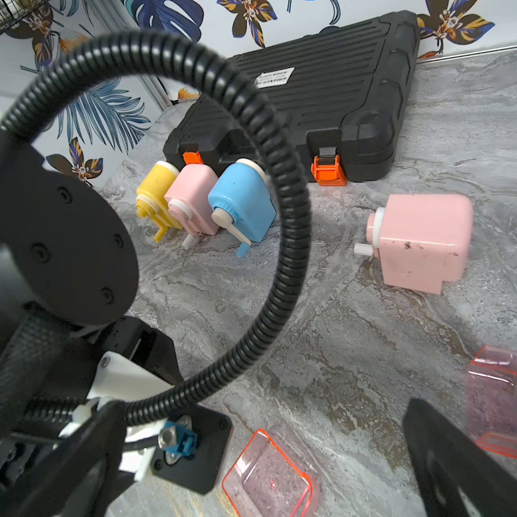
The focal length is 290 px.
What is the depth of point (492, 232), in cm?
28.6
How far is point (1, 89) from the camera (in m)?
0.560
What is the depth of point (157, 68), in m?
0.077
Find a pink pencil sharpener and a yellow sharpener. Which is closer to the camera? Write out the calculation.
Pink pencil sharpener: at (419, 230), depth ≈ 22.9 cm
Yellow sharpener: at (152, 207), depth ≈ 42.5 cm
Compare the depths: 22.9 < 42.5
Closer to the camera: pink pencil sharpener
